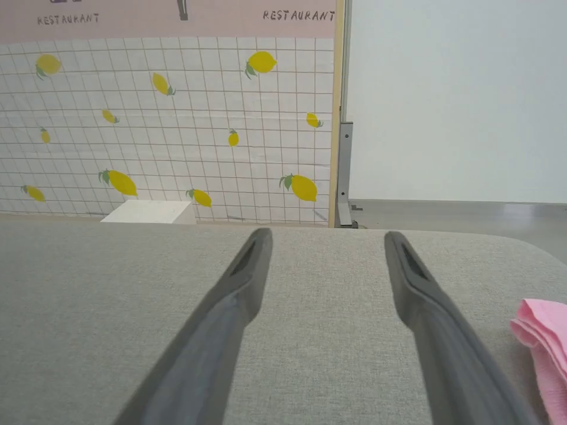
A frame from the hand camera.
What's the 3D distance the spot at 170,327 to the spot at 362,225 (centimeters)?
88.0 cm
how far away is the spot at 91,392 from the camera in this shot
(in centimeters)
23.2 cm
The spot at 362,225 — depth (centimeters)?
106.3 cm
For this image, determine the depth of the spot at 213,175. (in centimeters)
95.0 cm
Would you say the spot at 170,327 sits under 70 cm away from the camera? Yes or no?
yes
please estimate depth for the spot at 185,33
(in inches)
30.0 in
